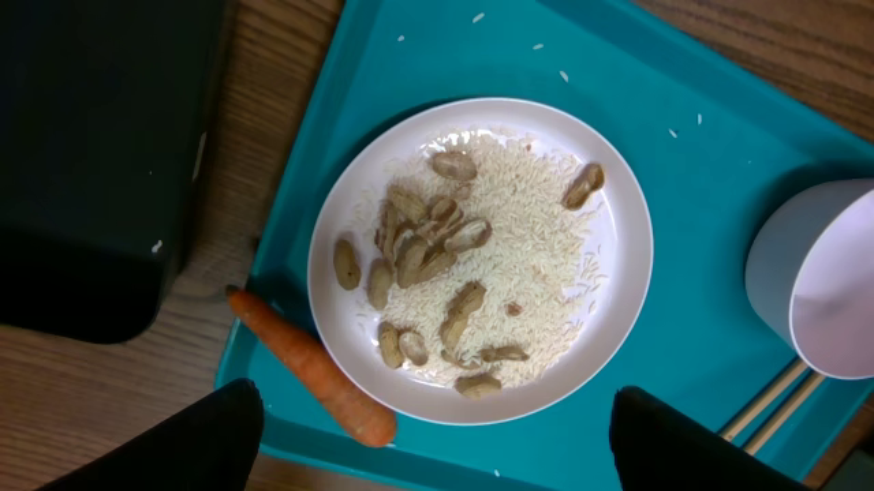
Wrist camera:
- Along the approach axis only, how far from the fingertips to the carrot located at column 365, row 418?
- 10.8 cm ahead.
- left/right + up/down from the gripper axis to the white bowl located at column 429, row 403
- It's 0.5 cm left and 12.7 cm down.
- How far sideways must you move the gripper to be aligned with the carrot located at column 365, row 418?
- From here, 4.0 cm left.
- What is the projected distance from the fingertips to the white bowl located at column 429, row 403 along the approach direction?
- Still 12.5 cm.
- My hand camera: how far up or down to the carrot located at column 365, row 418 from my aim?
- You need 12.1 cm down.
